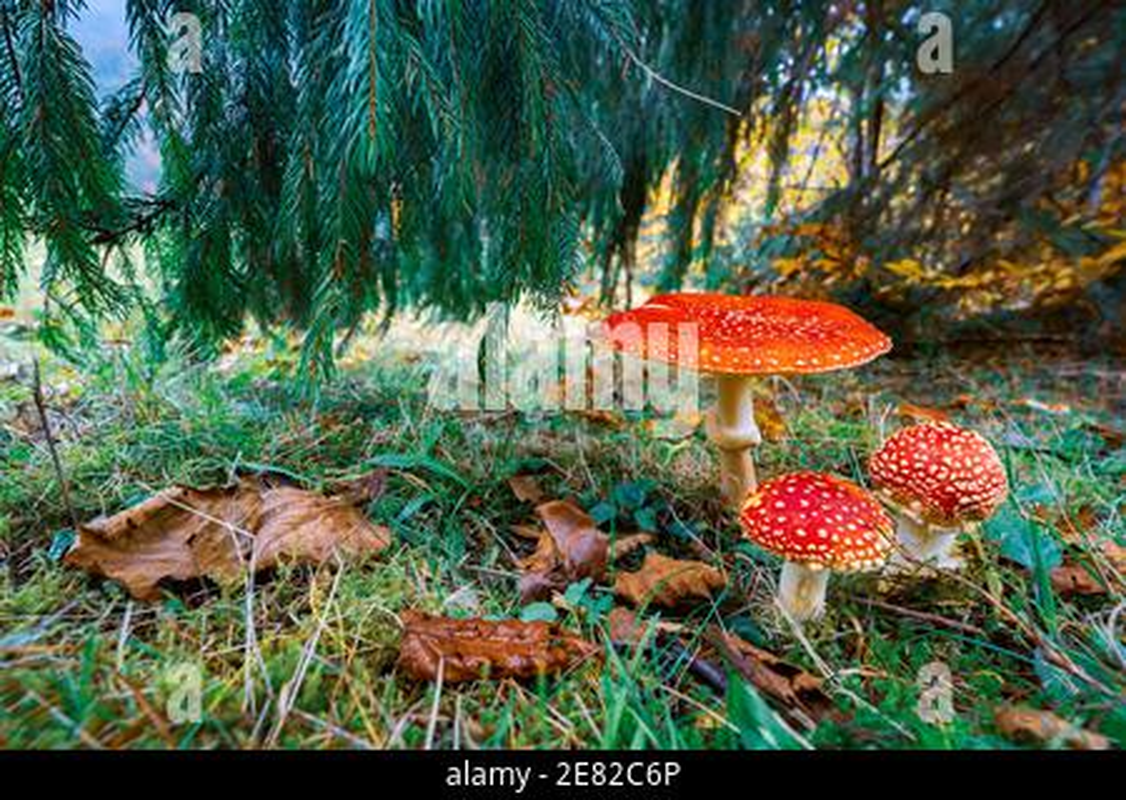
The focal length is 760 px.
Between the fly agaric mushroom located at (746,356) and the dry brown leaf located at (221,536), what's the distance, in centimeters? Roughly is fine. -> 26cm
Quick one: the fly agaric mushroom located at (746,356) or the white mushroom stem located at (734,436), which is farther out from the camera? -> the white mushroom stem
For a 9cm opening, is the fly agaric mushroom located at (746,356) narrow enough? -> no
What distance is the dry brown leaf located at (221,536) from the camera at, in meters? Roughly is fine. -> 0.35m
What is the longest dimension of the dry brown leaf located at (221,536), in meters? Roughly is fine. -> 0.15m
